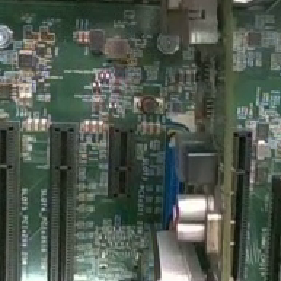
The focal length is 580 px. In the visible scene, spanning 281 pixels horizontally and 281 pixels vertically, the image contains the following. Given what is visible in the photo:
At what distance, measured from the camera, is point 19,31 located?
200 millimetres

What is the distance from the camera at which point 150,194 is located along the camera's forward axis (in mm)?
210

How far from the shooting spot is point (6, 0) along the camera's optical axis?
0.20m

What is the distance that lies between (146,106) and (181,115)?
0.01m

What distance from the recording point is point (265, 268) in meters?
0.21

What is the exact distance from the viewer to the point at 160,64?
0.20 m

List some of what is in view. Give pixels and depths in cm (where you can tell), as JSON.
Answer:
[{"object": "motherboard", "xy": [104, 77], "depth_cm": 20.4}, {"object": "gpu", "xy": [226, 201]}]

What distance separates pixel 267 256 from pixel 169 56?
8.3 centimetres

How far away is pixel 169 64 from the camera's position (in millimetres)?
204

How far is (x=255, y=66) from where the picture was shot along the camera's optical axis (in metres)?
0.21

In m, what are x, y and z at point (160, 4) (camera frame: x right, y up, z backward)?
(0.007, 0.048, -0.200)

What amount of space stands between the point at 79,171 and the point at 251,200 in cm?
6.4

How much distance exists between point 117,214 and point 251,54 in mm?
76

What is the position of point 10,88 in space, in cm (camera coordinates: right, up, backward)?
(-4.5, 1.8, -20.1)

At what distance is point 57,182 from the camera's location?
0.669 feet
